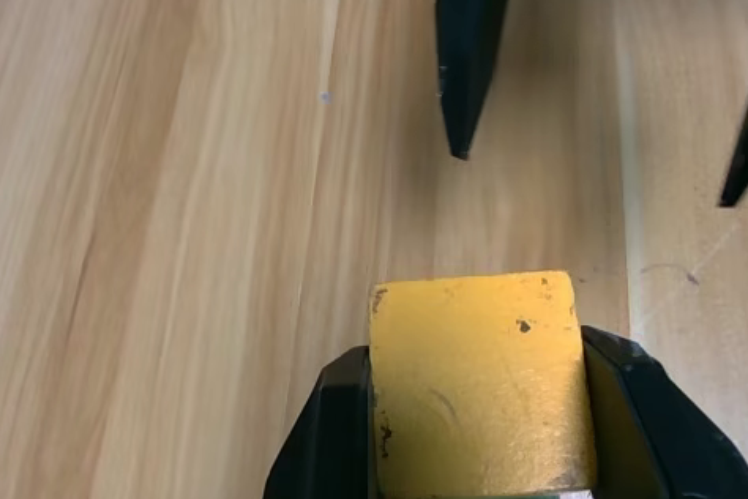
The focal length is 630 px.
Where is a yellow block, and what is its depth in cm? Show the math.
Pixel: (477, 356)
Endpoints: (472, 278), (488, 495)
Size in the image = √((488 - 472)² + (495 - 278)²) = 218 px
True size ≈ 4.1 cm
Depth = focal length × true size / size in the image = 630 × 4.1 / 218 = 11.8 cm
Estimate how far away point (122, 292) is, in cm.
28.1
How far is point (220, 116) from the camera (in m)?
0.296
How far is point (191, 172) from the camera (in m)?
0.292
